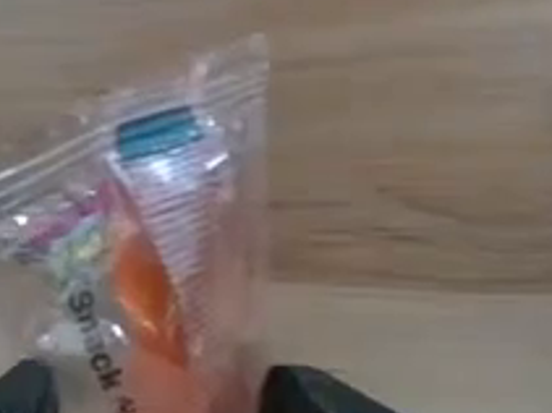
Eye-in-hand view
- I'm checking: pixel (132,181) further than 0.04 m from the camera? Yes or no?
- yes
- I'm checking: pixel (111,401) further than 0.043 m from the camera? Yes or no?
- yes
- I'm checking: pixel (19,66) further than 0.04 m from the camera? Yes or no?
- yes
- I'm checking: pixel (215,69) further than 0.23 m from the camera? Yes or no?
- no
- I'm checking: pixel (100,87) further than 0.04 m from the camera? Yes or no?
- yes
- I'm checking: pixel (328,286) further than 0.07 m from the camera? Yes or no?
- yes
